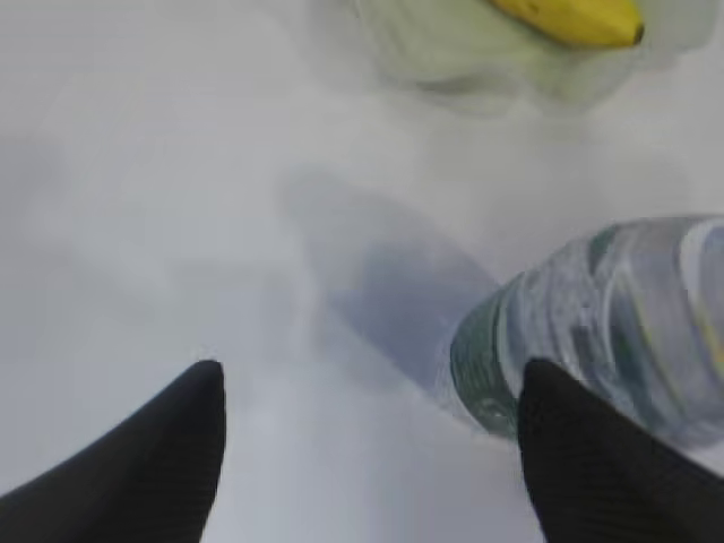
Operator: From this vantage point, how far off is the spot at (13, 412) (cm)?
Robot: 21.1 cm
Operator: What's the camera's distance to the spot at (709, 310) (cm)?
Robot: 10.6 cm
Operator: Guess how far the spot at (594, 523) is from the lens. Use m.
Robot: 0.086 m
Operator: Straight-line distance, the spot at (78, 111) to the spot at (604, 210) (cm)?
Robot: 24.4 cm
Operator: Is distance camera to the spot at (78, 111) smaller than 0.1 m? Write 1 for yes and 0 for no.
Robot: 0
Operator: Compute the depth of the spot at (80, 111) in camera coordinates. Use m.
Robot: 0.254 m
